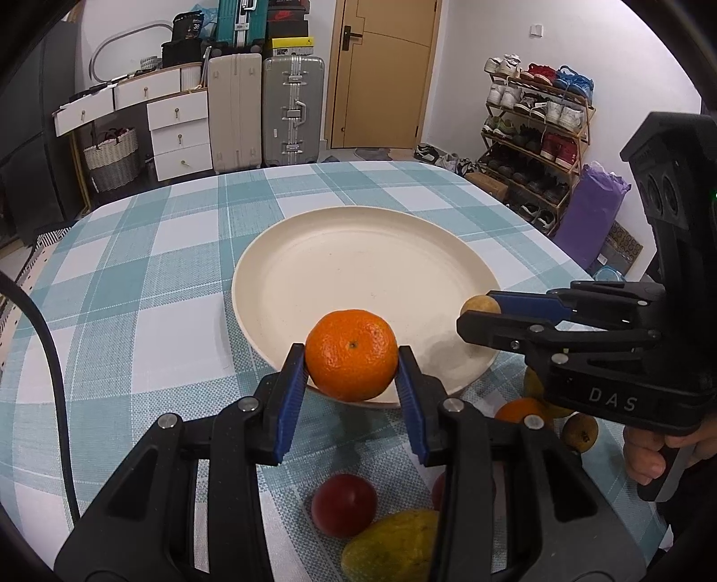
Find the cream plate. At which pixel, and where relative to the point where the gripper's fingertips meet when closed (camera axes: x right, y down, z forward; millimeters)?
(358, 264), offset (7, -50, 136)

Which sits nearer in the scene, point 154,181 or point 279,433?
point 279,433

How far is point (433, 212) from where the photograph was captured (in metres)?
0.389

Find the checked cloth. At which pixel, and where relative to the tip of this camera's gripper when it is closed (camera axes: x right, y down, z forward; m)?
(134, 313), offset (-0.203, -0.004, 0.068)

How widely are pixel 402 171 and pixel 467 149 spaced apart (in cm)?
207.7

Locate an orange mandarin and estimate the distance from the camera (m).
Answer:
[352, 353], 0.100 m

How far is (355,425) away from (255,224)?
0.258 metres

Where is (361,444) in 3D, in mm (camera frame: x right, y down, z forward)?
(6, 102, 150)

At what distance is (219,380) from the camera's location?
0.559 feet

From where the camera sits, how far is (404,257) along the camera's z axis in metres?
0.280

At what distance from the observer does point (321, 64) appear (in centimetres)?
123.1

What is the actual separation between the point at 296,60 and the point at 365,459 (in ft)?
5.774

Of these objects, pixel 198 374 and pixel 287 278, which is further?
pixel 287 278

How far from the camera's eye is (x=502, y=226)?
38.9 centimetres

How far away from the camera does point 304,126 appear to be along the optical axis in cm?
149.2

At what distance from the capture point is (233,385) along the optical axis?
0.170 metres

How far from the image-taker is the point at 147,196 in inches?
14.44

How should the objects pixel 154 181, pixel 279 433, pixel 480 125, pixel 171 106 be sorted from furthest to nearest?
pixel 480 125, pixel 154 181, pixel 171 106, pixel 279 433

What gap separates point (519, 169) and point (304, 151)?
4.857ft

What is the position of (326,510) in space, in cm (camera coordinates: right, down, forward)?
(-1.2, 11.0, 9.7)
